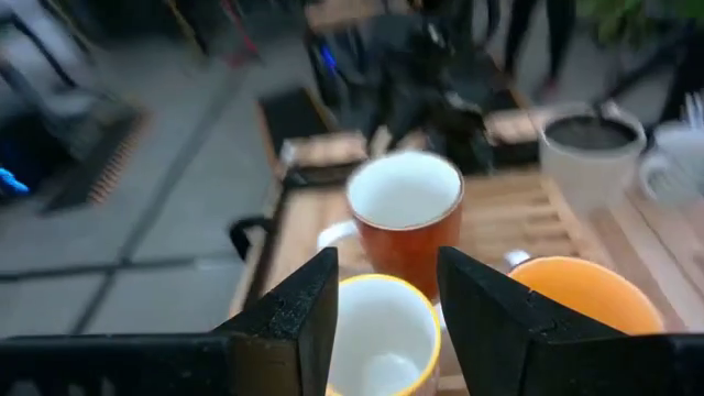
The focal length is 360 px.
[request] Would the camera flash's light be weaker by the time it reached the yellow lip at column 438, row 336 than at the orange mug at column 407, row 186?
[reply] No
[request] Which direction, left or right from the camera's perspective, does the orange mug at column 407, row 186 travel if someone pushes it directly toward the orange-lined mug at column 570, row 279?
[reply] Right
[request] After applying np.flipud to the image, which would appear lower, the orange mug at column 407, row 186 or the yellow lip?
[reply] The orange mug
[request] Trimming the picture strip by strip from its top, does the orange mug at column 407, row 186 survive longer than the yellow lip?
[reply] No
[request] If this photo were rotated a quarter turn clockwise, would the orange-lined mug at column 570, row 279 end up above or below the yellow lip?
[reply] Below
